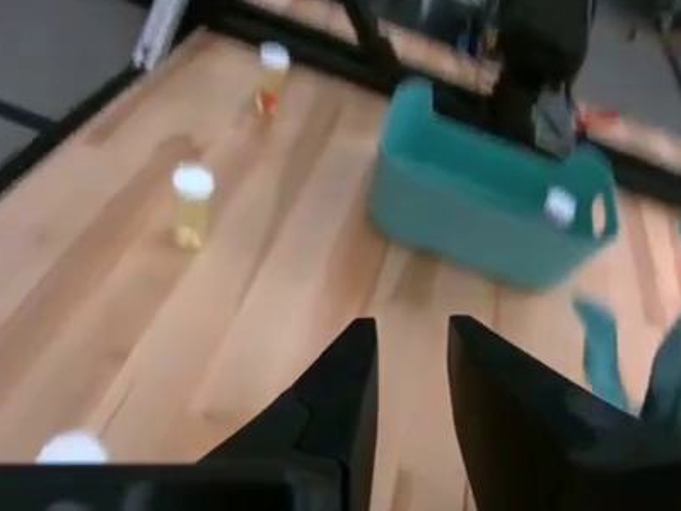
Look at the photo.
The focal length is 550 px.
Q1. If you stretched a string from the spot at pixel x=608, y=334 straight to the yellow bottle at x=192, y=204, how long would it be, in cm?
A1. About 28.3 cm.

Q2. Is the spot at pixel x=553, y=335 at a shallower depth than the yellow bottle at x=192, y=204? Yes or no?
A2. No.

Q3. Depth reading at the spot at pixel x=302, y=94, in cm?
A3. About 59.4 cm.

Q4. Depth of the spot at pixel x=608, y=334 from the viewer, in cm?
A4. About 17.6 cm.

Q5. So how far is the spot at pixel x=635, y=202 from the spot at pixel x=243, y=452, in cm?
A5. About 66.0 cm.

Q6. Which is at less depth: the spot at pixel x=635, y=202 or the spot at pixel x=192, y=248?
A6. The spot at pixel x=192, y=248.

